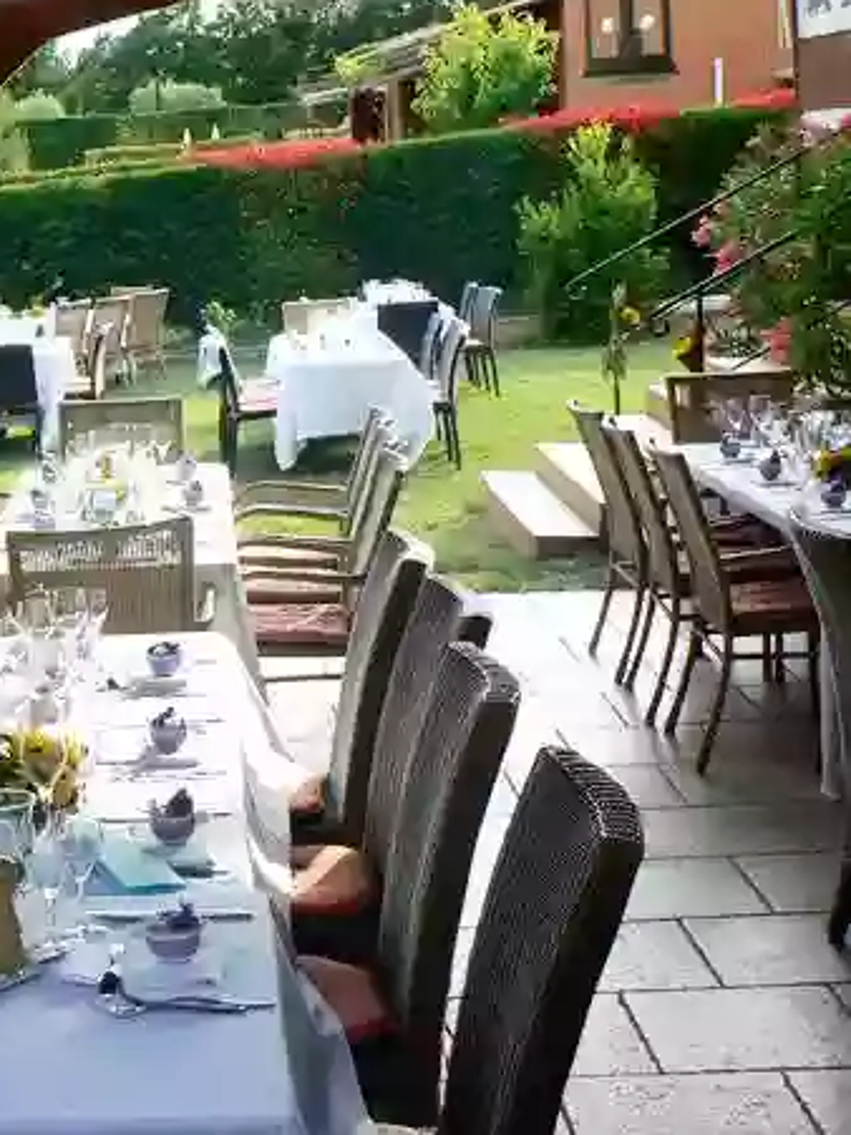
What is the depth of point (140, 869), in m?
2.873
